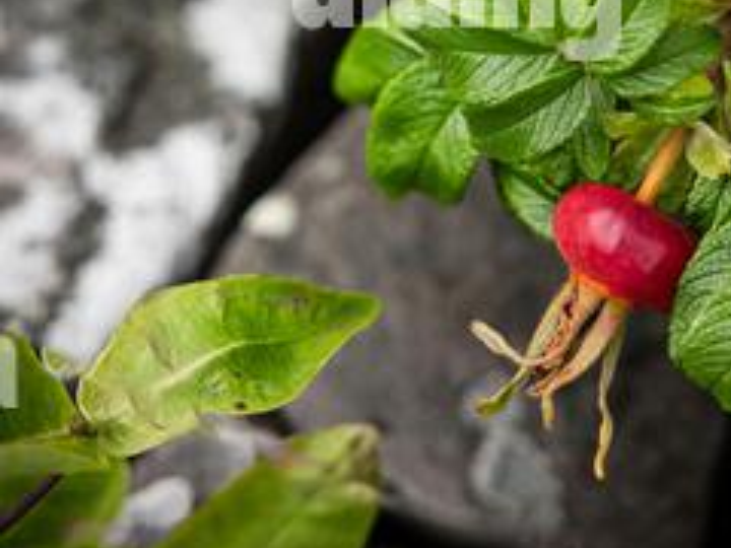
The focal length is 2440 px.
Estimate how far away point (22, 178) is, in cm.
58.9
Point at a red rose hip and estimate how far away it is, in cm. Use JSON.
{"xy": [622, 245], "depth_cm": 40.6}
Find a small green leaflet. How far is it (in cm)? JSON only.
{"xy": [214, 354], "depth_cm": 41.7}
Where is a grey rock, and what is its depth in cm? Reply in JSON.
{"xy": [455, 372], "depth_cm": 55.7}
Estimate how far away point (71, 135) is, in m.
0.599
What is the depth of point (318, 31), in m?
0.632
